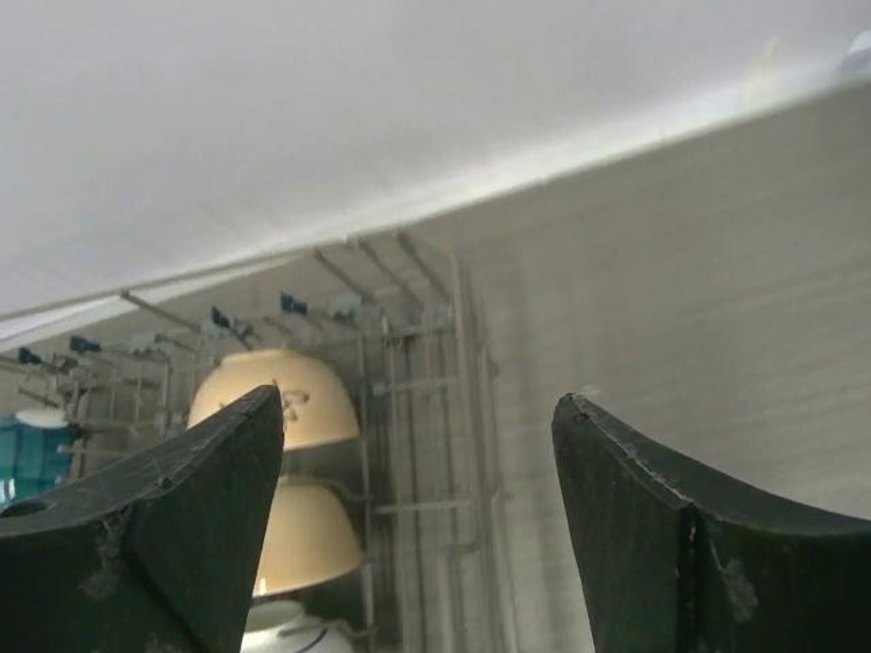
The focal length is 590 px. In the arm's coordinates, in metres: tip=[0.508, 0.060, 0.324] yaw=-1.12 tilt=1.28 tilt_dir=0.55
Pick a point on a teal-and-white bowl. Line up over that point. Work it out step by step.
Teal-and-white bowl: at (0, 463)
Where the gripper would land: (561, 514)
Error right in the picture ≈ -0.382 m
Error up in the picture ≈ 0.035 m
Picture right, in the arm's axes = (cos(yaw), sin(yaw)) = (cos(-1.12), sin(-1.12)) = (0.436, -0.900)
Picture up, in the arm's axes = (-sin(yaw), cos(yaw)) = (0.900, 0.436)
Move = error right · picture right + error up · picture up = -0.382 · (0.436, -0.900) + 0.035 · (0.900, 0.436) = (-0.135, 0.359) m
Target = tip + move = (0.508, 0.060) + (-0.135, 0.359) = (0.373, 0.419) m
Distance to move = √((-0.135)² + 0.359²) = 0.384 m
Lined up before the move (within 0.02 m)? 0.384 ≥ 0.02, so no
